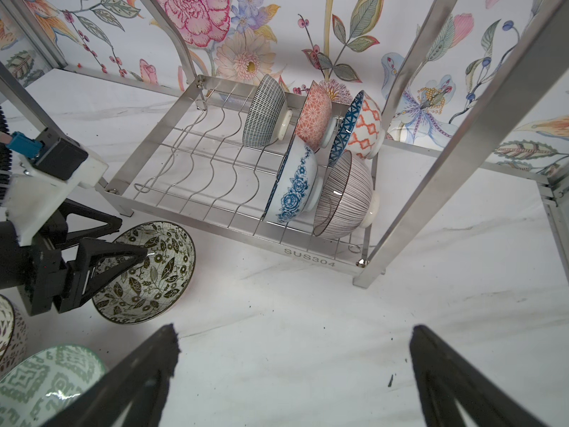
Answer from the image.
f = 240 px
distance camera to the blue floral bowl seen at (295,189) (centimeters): 27.5
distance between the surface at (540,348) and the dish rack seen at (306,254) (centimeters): 31.4
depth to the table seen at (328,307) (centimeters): 32.5
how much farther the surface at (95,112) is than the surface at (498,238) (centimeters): 15.2
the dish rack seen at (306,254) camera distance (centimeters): 29.6
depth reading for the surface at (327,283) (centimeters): 34.0
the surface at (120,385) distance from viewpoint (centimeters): 6.9
